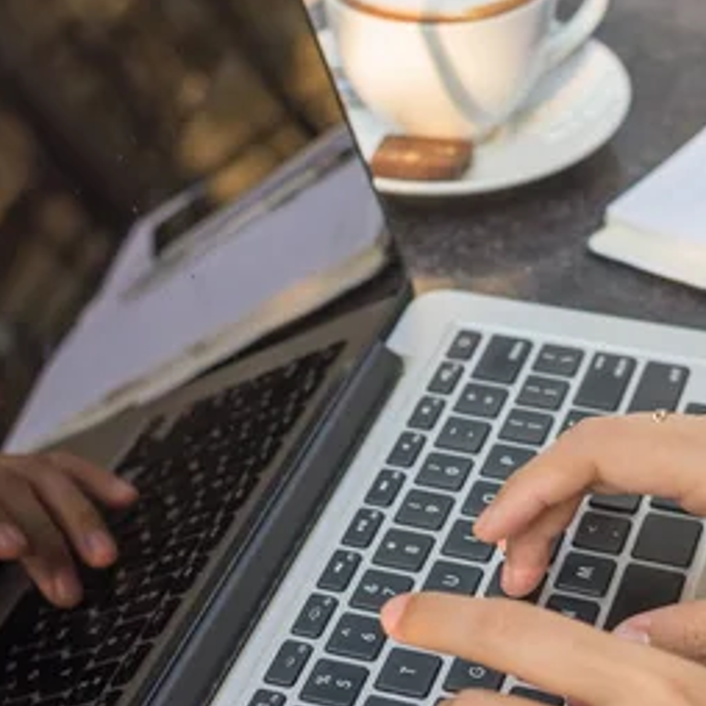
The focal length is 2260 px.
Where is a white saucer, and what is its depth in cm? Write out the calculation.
Location: (526, 137)
Endpoints: (362, 151), (629, 107)
Size in pixels = sqrt((629 - 362)^2 + (151 - 107)^2) = 271 px
Actual size ≈ 11.3 cm
Distance = focal length * actual size / size in pixels = 2260 * 11.3 / 271 = 94.2 cm
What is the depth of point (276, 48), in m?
0.784
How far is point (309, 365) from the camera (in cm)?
80.8
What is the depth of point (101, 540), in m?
0.730
